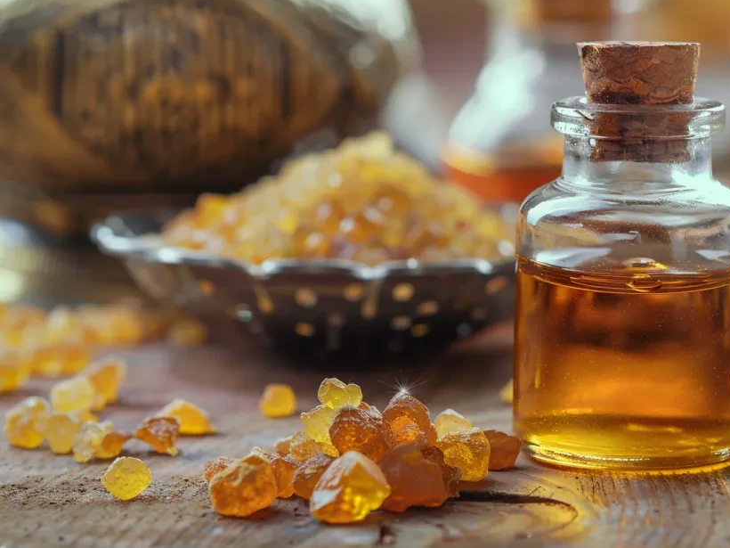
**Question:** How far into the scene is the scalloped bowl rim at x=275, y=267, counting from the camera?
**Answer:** 14.2 inches.

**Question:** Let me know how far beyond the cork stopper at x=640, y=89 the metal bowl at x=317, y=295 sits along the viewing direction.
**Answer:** 1.9 inches.

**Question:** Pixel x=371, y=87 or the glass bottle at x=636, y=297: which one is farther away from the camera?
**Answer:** Pixel x=371, y=87.

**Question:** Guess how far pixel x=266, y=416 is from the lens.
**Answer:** 14.2 inches.

